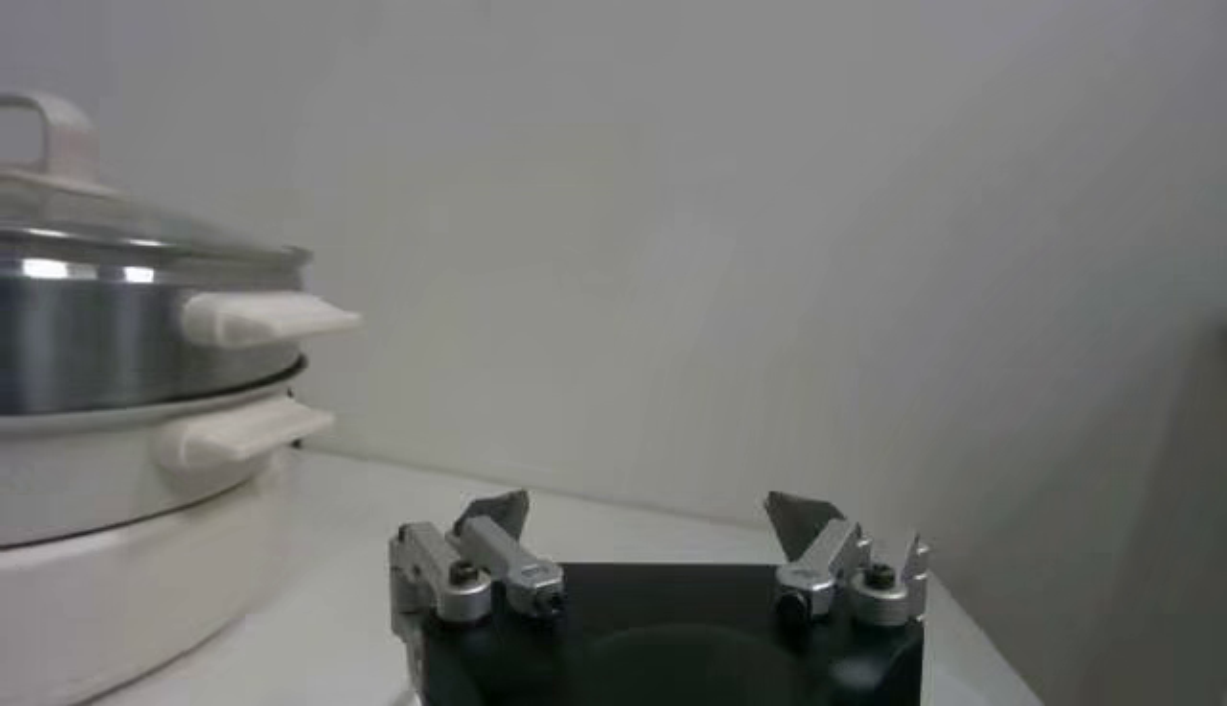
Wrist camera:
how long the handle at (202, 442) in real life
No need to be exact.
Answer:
Tip to tip, the handle at (202, 442) measures about 87 mm.
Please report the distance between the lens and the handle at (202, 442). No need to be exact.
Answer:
Seen from the camera, the handle at (202, 442) lies at a depth of 290 mm.
